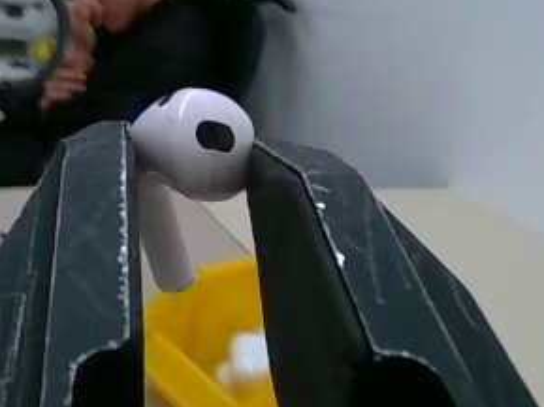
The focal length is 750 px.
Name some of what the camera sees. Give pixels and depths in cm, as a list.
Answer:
- earbud (189,142): 9.7 cm

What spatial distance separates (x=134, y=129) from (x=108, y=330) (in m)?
0.048

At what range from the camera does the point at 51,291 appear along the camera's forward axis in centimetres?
6.2

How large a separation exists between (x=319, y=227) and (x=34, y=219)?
27mm

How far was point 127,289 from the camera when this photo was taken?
0.208ft

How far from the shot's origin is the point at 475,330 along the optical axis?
0.069 metres

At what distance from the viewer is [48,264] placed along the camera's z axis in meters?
0.065

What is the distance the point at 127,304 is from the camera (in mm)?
62

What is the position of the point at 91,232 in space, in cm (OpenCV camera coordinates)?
(-1.7, 0.3, 6.8)

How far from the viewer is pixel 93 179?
0.076 metres

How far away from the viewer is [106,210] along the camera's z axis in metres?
0.071

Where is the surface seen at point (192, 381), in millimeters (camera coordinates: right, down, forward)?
(-48, 106, 458)

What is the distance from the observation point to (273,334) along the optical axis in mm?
87
